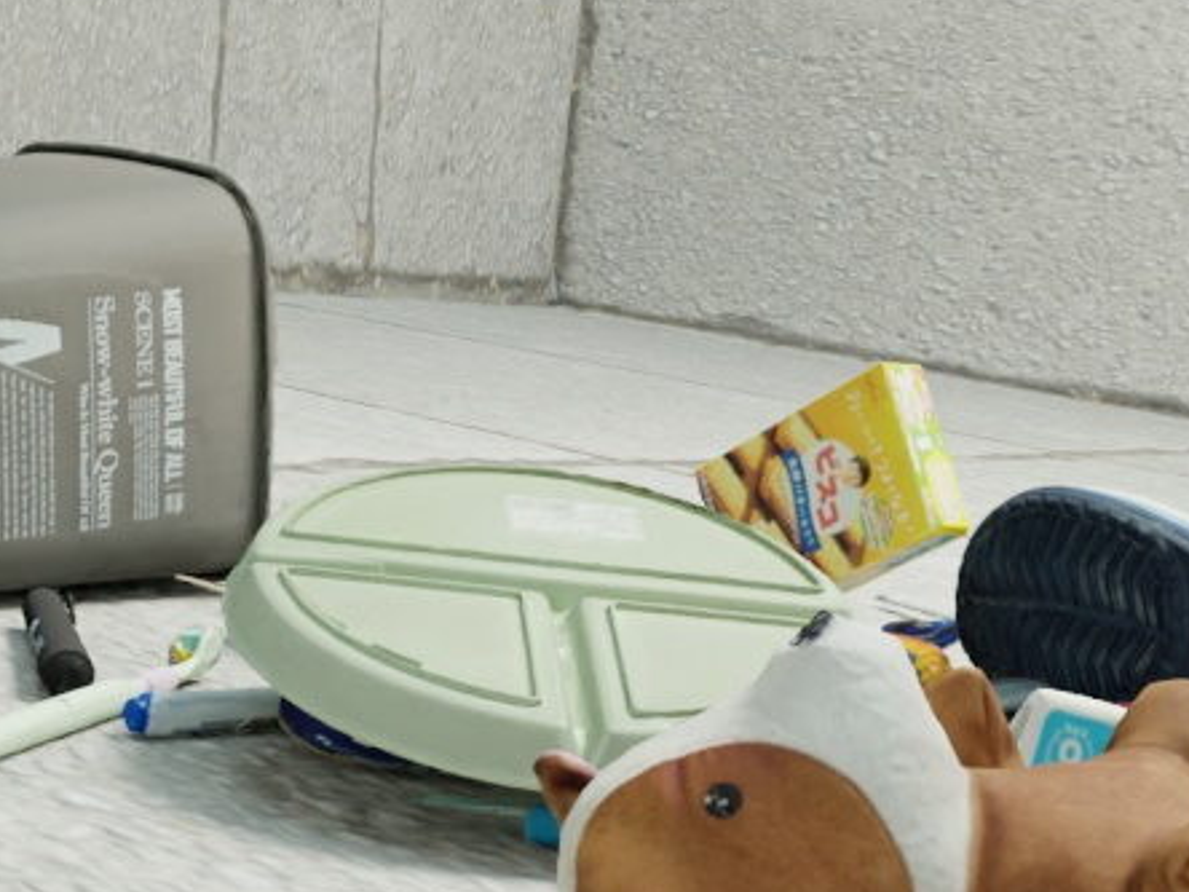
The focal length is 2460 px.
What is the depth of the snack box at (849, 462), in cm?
119.1
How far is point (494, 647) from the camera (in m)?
0.841
